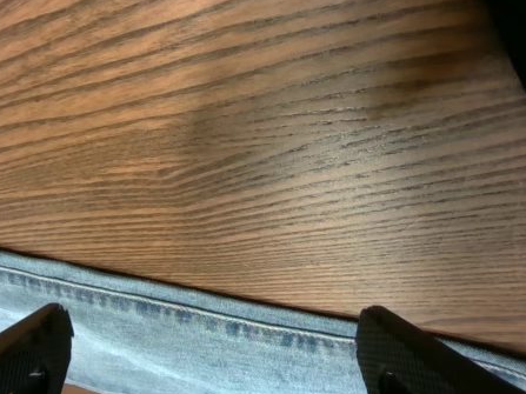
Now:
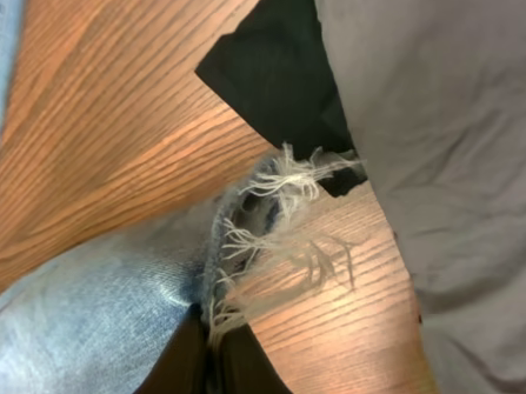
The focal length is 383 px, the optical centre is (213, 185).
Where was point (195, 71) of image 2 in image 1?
out of view
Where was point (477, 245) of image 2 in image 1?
out of view
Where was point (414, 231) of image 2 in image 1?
out of view
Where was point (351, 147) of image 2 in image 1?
out of view
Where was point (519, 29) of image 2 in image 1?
out of view
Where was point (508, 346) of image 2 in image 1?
out of view
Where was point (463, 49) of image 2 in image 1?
out of view
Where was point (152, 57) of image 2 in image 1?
out of view
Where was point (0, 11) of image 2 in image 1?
out of view
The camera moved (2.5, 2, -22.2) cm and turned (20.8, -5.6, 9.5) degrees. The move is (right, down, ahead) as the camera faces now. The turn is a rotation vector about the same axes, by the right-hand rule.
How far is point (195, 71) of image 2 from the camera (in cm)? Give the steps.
Match in image 1: out of view, so can't triangulate
Estimated depth ≈ 31.2 cm
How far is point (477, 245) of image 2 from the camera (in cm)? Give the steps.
Match in image 1: out of view, so can't triangulate
Estimated depth ≈ 27.9 cm
